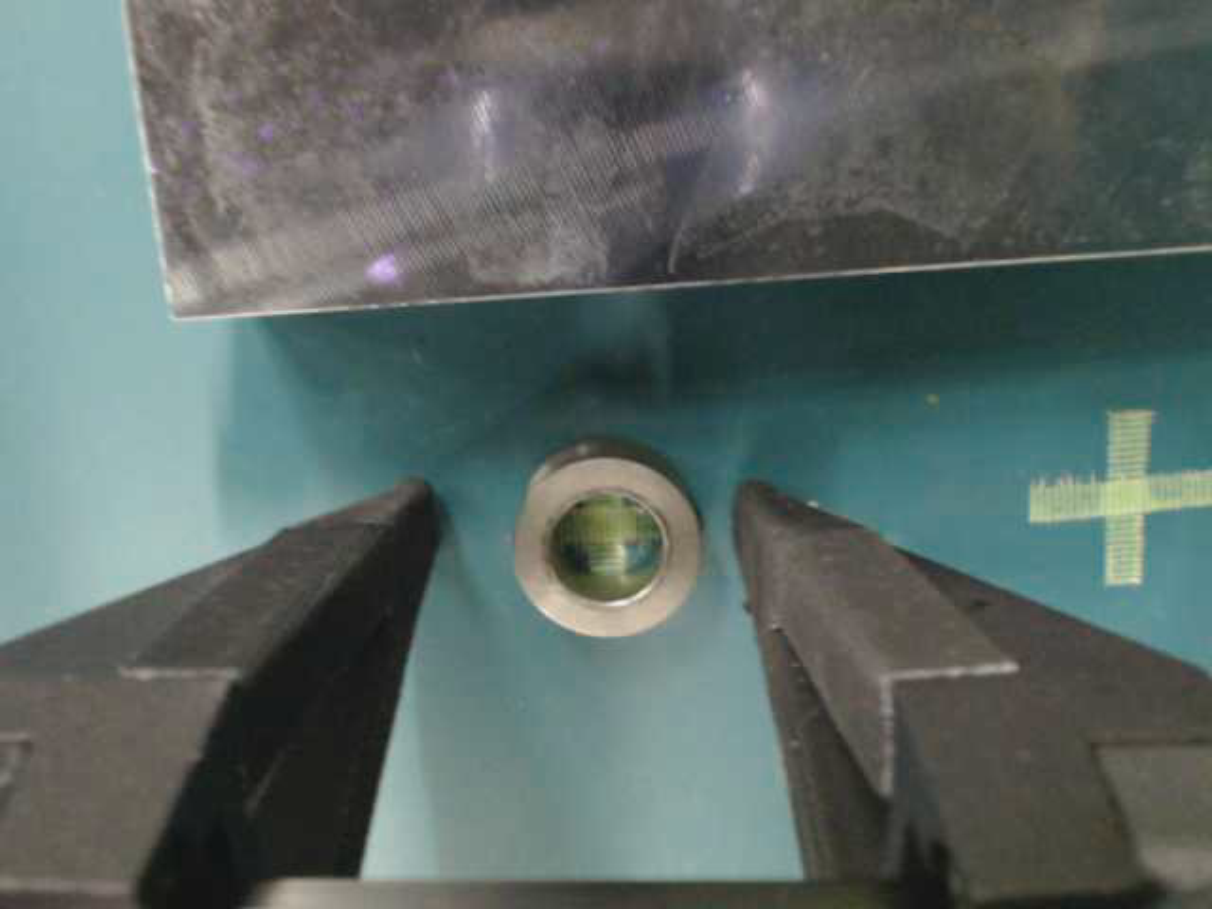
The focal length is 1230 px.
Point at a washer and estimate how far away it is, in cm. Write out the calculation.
Position in the image: (610, 538)
Edge pixels: (608, 442), (608, 637)
Span in the image = 637 − 442 = 195 px
Real span ≈ 2.6 cm
Distance from the camera = focal length × real span ÷ span in the image = 1230 × 2.6 ÷ 195 = 16.4 cm
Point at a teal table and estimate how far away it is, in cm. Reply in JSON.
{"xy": [472, 796], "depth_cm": 18.3}
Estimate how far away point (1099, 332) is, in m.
0.16
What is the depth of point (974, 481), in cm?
17.0
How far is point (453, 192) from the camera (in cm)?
13.4
